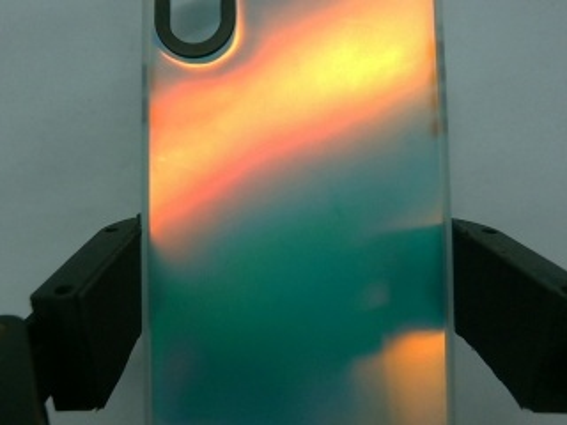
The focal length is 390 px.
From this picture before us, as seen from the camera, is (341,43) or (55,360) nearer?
(55,360)

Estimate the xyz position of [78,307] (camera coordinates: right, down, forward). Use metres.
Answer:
(-0.034, 0.016, 0.061)

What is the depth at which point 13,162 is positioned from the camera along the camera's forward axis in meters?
0.111

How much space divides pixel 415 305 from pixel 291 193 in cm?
3.6

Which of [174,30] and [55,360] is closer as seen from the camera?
[55,360]

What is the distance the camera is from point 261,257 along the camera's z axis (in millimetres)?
82

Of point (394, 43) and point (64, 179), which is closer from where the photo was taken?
point (394, 43)

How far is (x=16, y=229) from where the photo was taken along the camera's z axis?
0.360 feet

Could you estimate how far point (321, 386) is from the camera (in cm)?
8.6

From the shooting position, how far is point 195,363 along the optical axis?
0.266ft

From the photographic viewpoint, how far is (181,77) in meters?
0.083

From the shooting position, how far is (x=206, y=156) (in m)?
0.083

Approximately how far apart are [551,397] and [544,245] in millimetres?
69

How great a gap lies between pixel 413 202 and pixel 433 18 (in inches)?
1.64

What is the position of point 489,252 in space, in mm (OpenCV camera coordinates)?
(39, 8, 76)

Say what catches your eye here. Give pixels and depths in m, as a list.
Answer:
- phone case (298, 220): 0.083 m

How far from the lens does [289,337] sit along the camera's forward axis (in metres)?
0.083

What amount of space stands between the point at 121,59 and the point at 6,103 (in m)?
0.038
